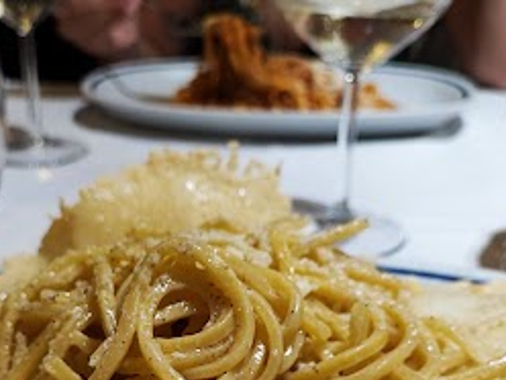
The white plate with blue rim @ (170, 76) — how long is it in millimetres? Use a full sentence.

From one end to the other, the white plate with blue rim @ (170, 76) is roughly 261 millimetres.

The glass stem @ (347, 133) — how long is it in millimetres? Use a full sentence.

From one end to the other, the glass stem @ (347, 133) is roughly 79 millimetres.

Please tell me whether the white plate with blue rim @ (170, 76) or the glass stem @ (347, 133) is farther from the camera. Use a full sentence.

Given the white plate with blue rim @ (170, 76) and the glass stem @ (347, 133), the farther one from the lens is the white plate with blue rim.

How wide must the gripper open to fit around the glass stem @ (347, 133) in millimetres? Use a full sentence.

The real-world width of the glass stem @ (347, 133) is close to 10 millimetres.

